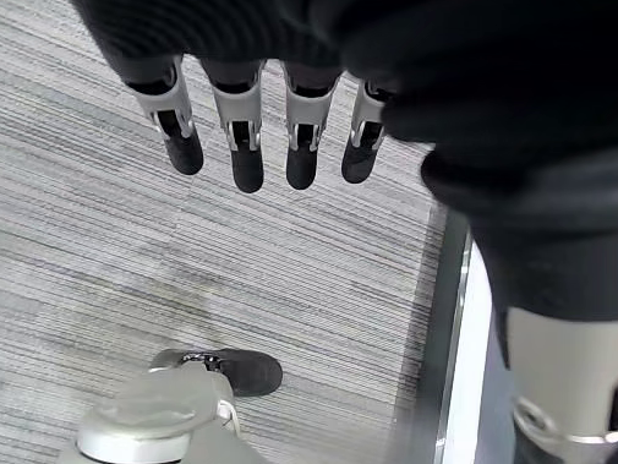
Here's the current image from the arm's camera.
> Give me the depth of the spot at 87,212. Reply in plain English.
Estimated at 50.5 cm.
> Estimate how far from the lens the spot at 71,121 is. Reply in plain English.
Around 52.2 cm.
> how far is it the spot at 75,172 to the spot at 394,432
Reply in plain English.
The distance is about 59.0 cm.
